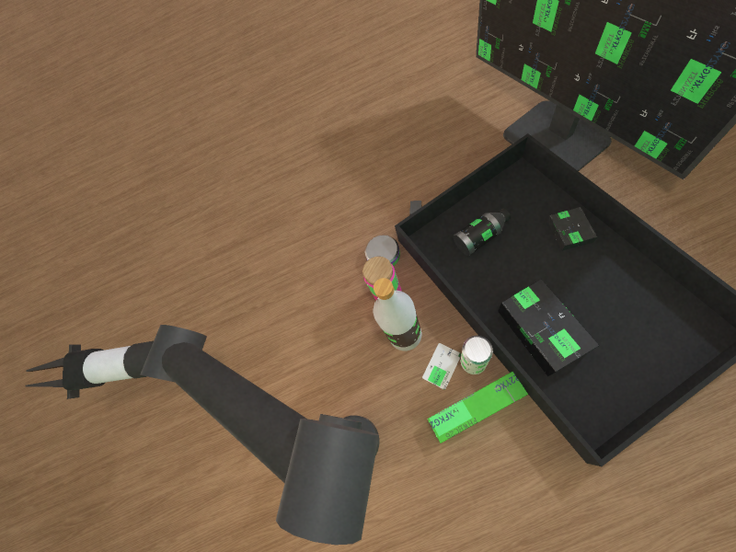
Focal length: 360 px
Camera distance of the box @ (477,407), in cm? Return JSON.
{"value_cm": 70.2}
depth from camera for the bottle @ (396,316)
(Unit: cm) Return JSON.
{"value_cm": 61.8}
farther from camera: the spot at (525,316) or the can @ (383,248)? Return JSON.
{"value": "can @ (383,248)"}
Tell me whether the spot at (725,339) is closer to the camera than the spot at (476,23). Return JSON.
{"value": true}
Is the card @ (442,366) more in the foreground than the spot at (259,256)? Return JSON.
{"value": true}
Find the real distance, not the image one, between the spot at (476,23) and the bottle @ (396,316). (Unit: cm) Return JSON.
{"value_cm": 109.5}
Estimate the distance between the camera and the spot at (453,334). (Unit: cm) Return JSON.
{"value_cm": 80.2}
